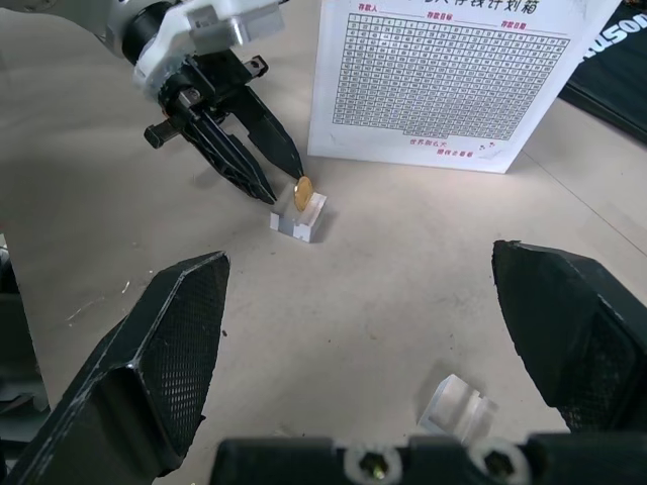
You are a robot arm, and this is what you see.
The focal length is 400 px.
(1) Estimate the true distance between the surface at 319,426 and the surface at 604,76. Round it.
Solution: 16 inches.
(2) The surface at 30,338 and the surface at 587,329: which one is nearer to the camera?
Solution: The surface at 587,329.
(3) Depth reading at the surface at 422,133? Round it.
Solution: 12 inches.
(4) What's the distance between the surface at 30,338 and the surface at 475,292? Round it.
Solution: 11 inches.
